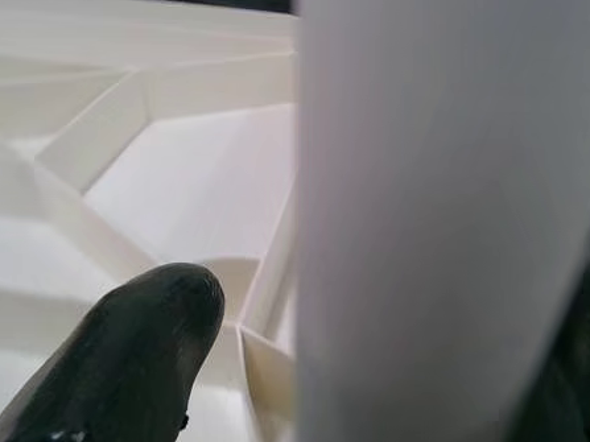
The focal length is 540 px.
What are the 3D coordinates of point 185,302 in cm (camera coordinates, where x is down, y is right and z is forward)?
(1.3, -1.7, 8.3)

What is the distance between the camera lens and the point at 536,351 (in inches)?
3.01

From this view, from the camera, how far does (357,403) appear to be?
76mm

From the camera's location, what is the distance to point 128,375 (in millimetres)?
66

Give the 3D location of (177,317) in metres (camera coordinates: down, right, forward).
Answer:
(0.014, -0.017, 0.080)

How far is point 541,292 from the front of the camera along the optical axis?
0.070 m

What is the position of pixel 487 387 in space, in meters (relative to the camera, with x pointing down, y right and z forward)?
(0.024, 0.027, 0.074)

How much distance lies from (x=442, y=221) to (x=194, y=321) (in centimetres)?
4.3

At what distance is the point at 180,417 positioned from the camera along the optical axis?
79mm

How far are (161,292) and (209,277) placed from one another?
11 millimetres

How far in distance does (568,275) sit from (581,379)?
0.016m

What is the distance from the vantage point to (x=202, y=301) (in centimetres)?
8.7

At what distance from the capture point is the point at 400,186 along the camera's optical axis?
0.060 metres

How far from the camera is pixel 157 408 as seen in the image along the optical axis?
70 millimetres

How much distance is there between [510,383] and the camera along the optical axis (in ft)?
0.249
